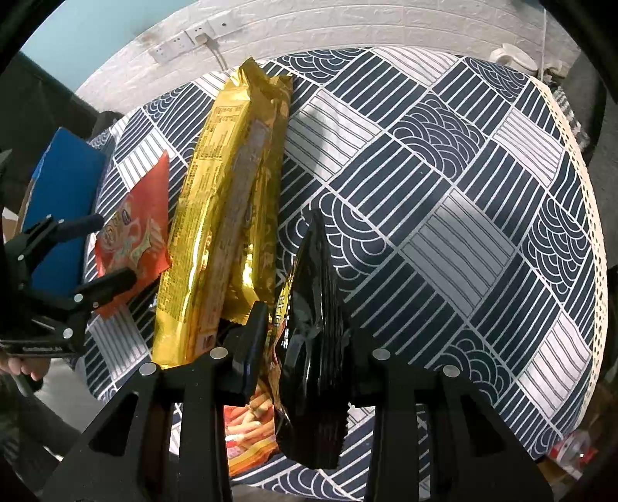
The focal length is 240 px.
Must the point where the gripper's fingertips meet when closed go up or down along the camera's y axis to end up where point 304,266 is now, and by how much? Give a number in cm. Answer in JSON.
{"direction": "up", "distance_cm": 3.0}

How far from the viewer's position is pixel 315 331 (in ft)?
0.269

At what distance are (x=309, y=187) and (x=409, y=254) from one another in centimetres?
9.1

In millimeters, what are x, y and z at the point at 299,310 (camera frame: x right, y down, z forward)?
(0, 22, 87)

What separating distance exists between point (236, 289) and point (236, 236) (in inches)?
1.39

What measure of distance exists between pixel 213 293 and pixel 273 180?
0.090 m

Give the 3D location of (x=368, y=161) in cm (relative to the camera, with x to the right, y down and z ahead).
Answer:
(5.5, -7.1, 17.5)

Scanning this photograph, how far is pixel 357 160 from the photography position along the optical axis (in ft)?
0.582

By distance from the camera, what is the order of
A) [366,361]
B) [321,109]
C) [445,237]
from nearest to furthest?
1. [366,361]
2. [445,237]
3. [321,109]

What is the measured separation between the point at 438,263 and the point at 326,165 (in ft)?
0.377

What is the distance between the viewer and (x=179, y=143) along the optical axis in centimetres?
22.1

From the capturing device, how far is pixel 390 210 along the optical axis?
0.165 metres

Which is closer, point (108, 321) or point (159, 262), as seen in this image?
point (159, 262)

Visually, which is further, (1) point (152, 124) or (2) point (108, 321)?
(1) point (152, 124)

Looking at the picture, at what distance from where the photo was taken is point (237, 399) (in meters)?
0.064

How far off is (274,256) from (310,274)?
8.1 cm

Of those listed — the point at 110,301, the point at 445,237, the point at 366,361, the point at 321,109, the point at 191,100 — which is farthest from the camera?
the point at 191,100

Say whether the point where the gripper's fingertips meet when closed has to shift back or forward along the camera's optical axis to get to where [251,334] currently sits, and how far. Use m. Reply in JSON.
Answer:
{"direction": "back", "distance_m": 0.040}

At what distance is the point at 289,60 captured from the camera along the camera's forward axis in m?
0.192

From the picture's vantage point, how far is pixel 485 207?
143 millimetres

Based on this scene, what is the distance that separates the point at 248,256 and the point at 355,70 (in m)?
0.201

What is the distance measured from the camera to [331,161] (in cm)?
18.3

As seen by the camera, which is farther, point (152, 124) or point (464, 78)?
point (152, 124)

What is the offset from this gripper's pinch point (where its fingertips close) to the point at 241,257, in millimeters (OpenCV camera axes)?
(-38, -32, 20)

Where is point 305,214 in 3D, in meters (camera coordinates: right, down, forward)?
(0.005, -0.027, 0.181)

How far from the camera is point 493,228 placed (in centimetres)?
13.8

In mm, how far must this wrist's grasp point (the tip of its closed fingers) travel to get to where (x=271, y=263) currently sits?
51
